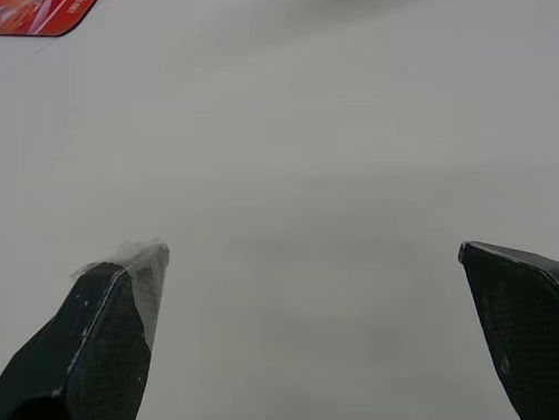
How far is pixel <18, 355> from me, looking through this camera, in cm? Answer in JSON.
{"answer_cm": 5.9}
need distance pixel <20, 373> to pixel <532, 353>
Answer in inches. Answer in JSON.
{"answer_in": 3.2}
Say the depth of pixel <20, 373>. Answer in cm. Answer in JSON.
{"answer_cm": 5.7}
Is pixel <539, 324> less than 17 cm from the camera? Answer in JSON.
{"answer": true}
